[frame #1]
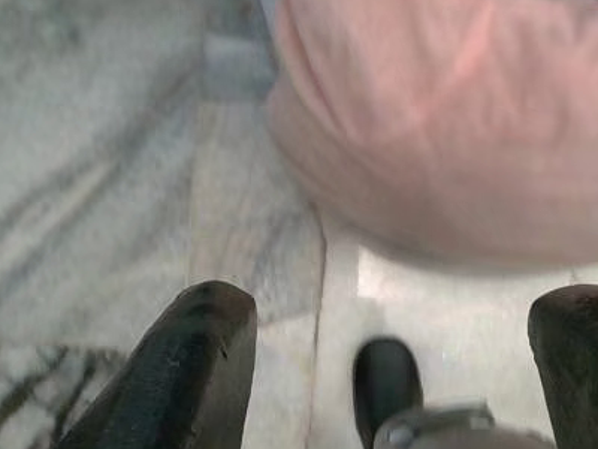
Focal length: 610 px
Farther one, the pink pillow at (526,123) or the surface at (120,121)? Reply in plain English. The surface at (120,121) sits farther back.
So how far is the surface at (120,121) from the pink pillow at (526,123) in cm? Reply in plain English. Estimated: 49 cm.
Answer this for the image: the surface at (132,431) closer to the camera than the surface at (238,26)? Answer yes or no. Yes
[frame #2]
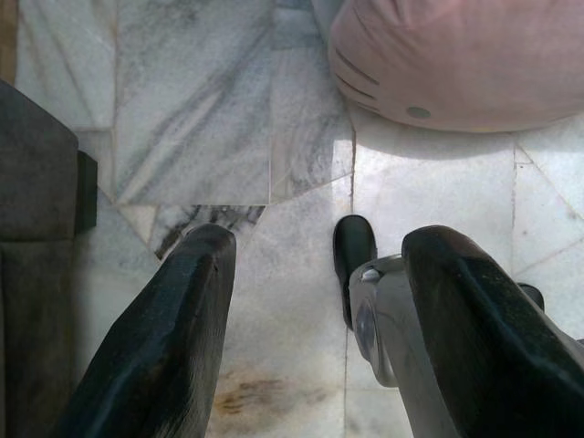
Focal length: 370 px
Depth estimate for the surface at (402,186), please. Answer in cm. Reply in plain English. 63 cm, roughly.
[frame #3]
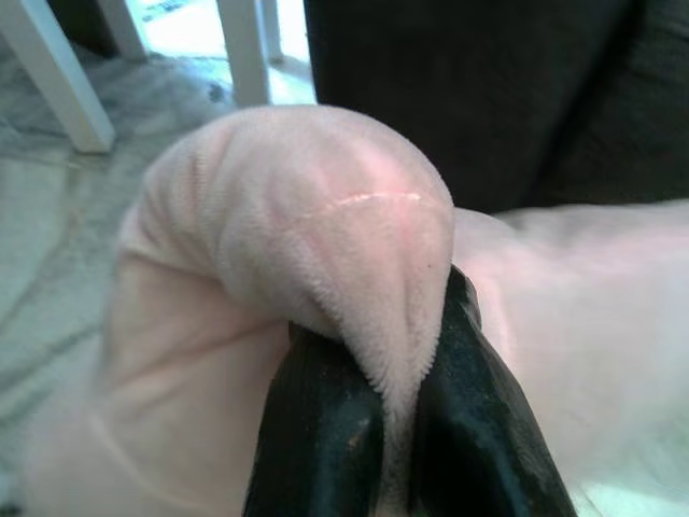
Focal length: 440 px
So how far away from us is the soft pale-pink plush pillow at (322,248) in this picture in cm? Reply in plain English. 6 cm, roughly.
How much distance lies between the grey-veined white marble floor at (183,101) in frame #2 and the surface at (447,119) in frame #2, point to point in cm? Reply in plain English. 45 cm
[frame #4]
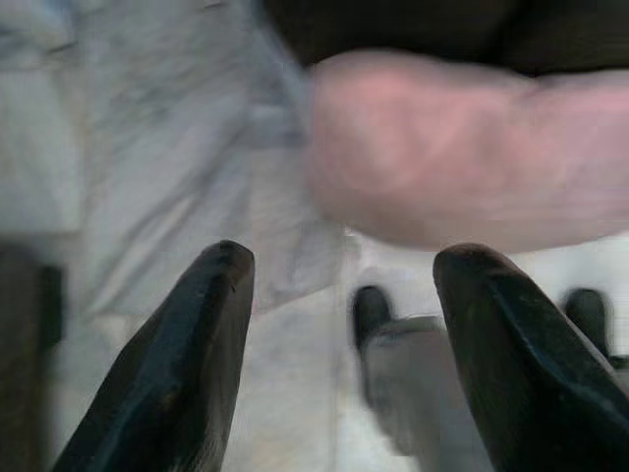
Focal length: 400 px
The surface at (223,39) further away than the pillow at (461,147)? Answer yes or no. Yes
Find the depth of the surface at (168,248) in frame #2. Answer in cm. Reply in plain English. 67 cm, roughly.
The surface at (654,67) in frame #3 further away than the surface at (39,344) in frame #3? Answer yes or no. No
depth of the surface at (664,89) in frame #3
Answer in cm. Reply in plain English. It's about 29 cm away.
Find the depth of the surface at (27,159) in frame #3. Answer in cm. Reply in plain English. Maybe 81 cm.
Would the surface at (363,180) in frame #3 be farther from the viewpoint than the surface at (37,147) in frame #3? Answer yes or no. No
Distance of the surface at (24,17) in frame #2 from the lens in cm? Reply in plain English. About 72 cm.
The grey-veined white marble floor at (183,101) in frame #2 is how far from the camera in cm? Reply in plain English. 67 cm or so.
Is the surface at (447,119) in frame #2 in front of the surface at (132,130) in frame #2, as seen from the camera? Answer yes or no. Yes
